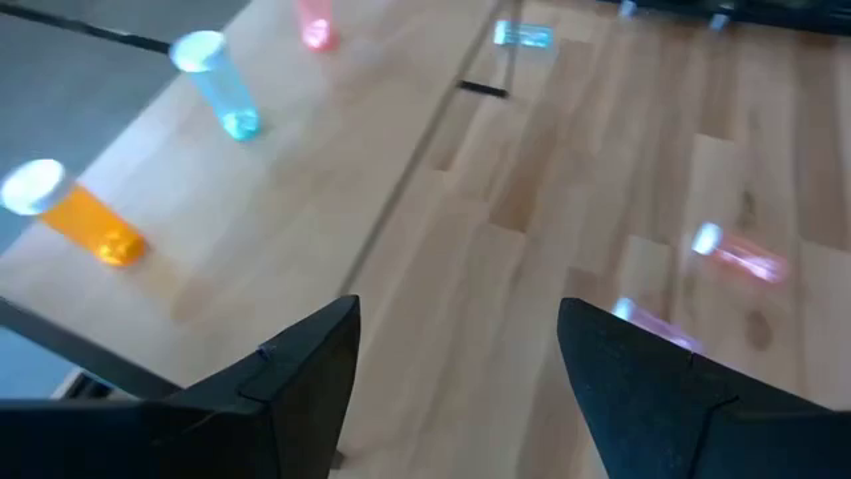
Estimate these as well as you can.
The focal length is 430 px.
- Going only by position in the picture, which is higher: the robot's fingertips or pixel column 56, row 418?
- In the picture, the robot's fingertips appear higher than pixel column 56, row 418.
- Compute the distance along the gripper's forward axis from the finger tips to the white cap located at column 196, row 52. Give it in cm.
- Estimated 15.1 cm.
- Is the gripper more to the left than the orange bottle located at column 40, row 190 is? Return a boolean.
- False
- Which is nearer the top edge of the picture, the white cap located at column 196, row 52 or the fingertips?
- The white cap located at column 196, row 52 is closer to the top edge than the fingertips.
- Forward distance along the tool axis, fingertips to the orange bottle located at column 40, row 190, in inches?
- Approx. 3.4 in.
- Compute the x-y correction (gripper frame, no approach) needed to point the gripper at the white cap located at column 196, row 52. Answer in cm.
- It's 13.4 cm to the left and 7.3 cm up in the gripper's frame.
